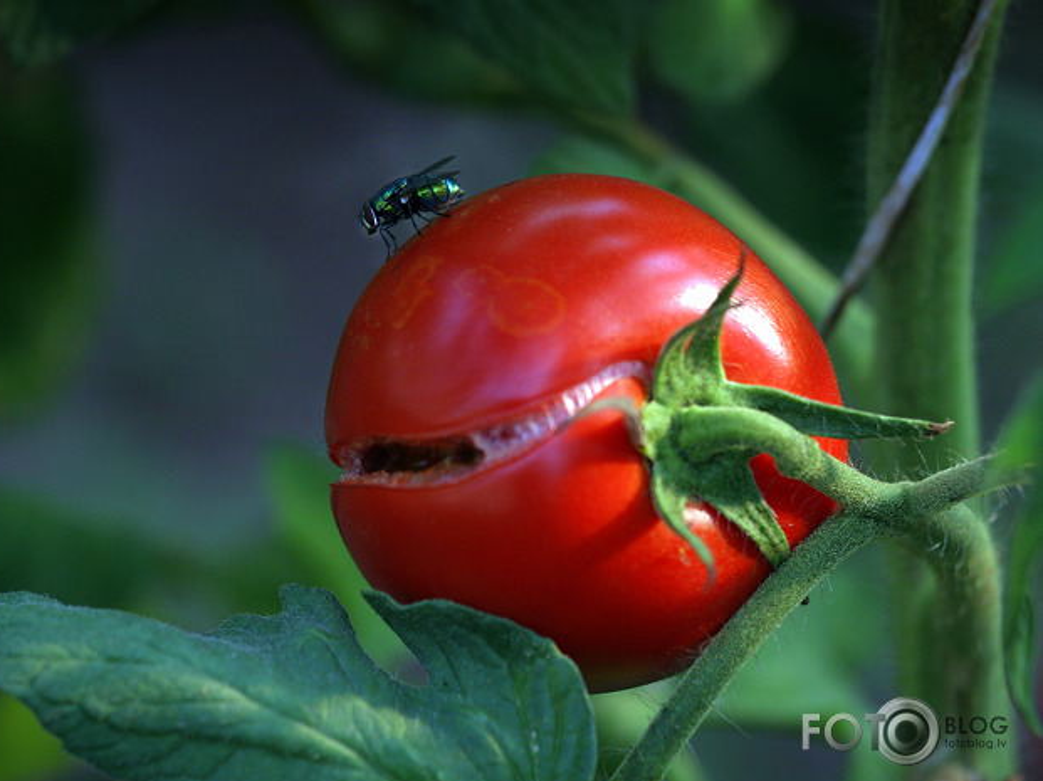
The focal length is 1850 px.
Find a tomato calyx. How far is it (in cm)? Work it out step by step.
Location: (734, 432)
Edge pixels: (607, 402), (943, 432)
Apparent span = sqrt((943 - 607)^2 + (432 - 402)^2) = 337 px
Actual span: about 2.9 cm
Depth = focal length * actual span / apparent span = 1850 * 2.9 / 337 = 15.9 cm
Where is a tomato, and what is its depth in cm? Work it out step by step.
Location: (523, 432)
Edge pixels: (543, 180), (588, 684)
Apparent span = sqrt((588 - 543)^2 + (684 - 180)^2) = 506 px
Actual span: about 4.4 cm
Depth = focal length * actual span / apparent span = 1850 * 4.4 / 506 = 16.1 cm
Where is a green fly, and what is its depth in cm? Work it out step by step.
Location: (410, 200)
Edge pixels: (363, 227), (457, 173)
Apparent span = sqrt((457 - 363)^2 + (227 - 173)^2) = 108 px
Actual span: about 1.1 cm
Depth = focal length * actual span / apparent span = 1850 * 1.1 / 108 = 18.8 cm
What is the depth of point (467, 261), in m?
0.16
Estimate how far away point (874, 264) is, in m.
0.21
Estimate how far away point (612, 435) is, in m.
0.16
